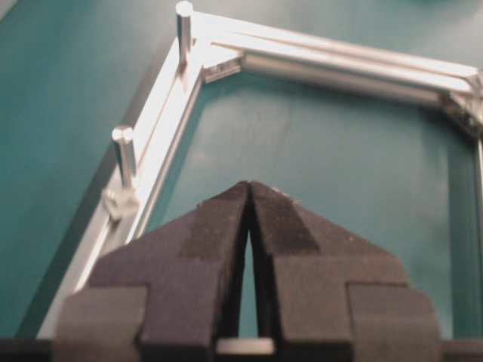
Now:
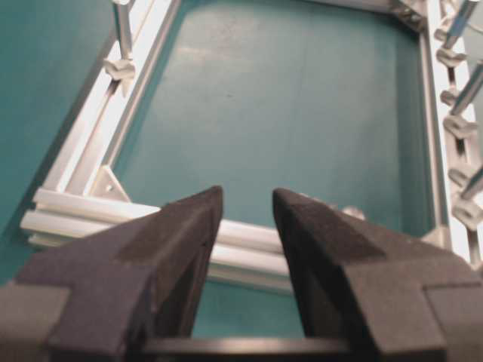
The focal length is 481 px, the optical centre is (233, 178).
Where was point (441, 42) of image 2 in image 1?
out of view
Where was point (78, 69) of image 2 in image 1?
[75, 184]
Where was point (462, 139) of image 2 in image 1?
out of view
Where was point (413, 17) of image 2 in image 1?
[469, 121]
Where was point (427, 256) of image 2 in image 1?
on the gripper
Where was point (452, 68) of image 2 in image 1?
out of view
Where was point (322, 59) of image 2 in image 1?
[361, 173]
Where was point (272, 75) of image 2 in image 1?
[301, 197]
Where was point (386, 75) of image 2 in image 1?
[437, 198]
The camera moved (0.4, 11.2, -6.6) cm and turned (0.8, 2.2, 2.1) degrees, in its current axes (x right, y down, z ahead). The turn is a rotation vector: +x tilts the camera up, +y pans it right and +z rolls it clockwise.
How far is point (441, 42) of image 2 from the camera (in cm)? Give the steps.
Match in image 1: out of view, so can't triangulate
Estimated depth ≈ 44.0 cm
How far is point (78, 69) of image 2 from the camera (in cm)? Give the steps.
Match in image 1: (75, 184)
Lens distortion: small
Without the rotation = (75, 184) rotated by (-0.8, -2.2, -2.1) degrees = (55, 197)
Shift in y = 197 - 69 = 128 px
Pixels from centre = 197 - 178 = 19 px
Depth = (focal length · move down - pixels from centre · move ahead) / shift = (481 · 11.2 - 19 · (-6.6)) / 128 = (5387.2 - (-125.4)) / 128 = 5512.6 / 128 = 43.1 cm
